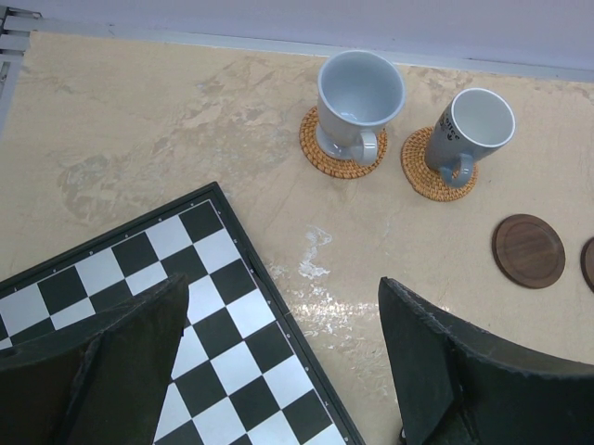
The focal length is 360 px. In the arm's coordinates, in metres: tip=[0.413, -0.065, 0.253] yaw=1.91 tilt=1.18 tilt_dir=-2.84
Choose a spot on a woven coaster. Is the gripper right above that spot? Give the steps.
Woven coaster: at (341, 169)
Where the gripper would land: (270, 323)
Error right in the image ≈ 0.076 m
Error up in the image ≈ 0.177 m
Image right, in the arm's axes = (cos(yaw), sin(yaw)) = (cos(1.91), sin(1.91)) = (-0.333, 0.943)
Image up, in the arm's axes = (-sin(yaw), cos(yaw)) = (-0.943, -0.333)
Move = error right × image right + error up × image up = 0.076 × (-0.333, 0.943) + 0.177 × (-0.943, -0.333) = (-0.192, 0.013) m
New position = tip + move = (0.413, -0.065) + (-0.192, 0.013) = (0.221, -0.052) m
Length of the move = √((-0.192)² + 0.013²) = 0.192 m
Lined up (within 0.02 m)? 0.192 ≥ 0.02, so no
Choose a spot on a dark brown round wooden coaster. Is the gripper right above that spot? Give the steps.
Dark brown round wooden coaster: at (529, 252)
Where the gripper would land: (270, 323)
Error right in the image ≈ 0.300 m
Error up in the image ≈ 0.084 m
Image right, in the arm's axes = (cos(yaw), sin(yaw)) = (cos(1.91), sin(1.91)) = (-0.333, 0.943)
Image up, in the arm's axes = (-sin(yaw), cos(yaw)) = (-0.943, -0.333)
Move = error right × image right + error up × image up = 0.300 × (-0.333, 0.943) + 0.084 × (-0.943, -0.333) = (-0.179, 0.255) m
New position = tip + move = (0.413, -0.065) + (-0.179, 0.255) = (0.234, 0.190) m
Length of the move = √((-0.179)² + 0.255²) = 0.312 m
Lined up (within 0.02 m)? 0.312 ≥ 0.02, so no
